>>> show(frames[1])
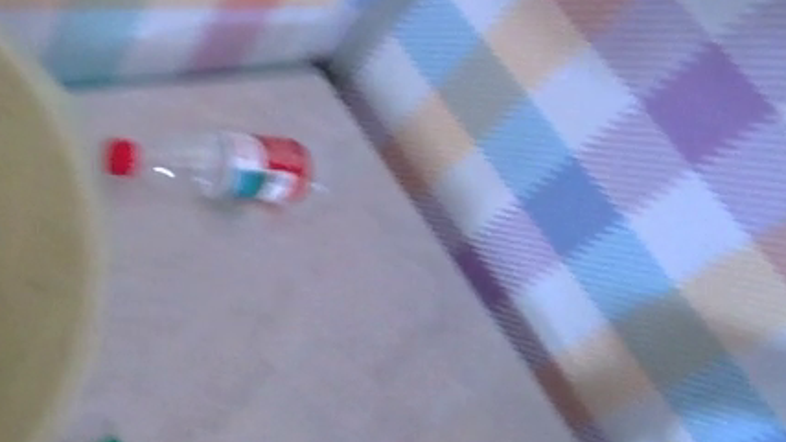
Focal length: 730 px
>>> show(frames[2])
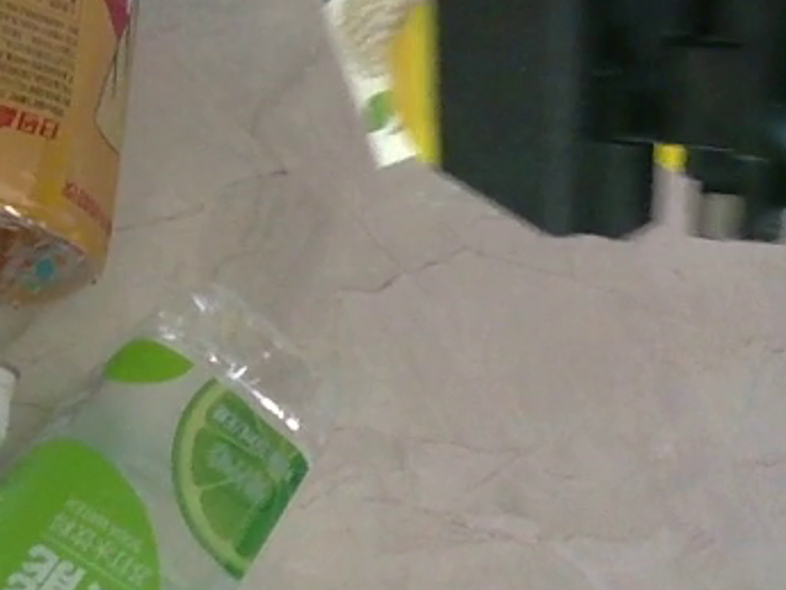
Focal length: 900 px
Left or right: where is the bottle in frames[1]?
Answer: left
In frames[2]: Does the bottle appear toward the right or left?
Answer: left
